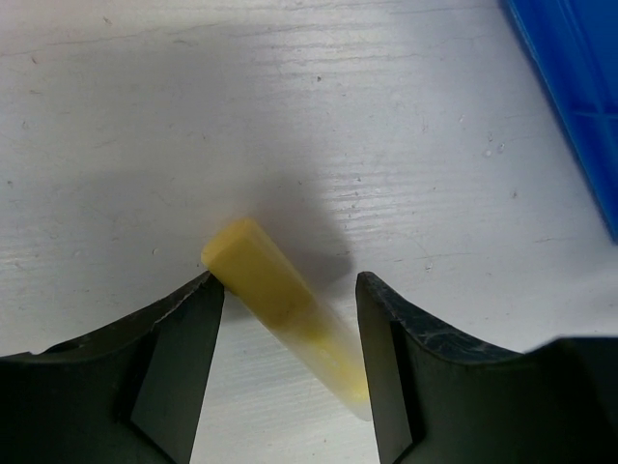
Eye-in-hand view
Which way the pale yellow tube moves to reach the partly blue tray at 570,34, left or right in the image: right.
The vertical direction in the picture that takes the pale yellow tube to the partly blue tray at 570,34 is up.
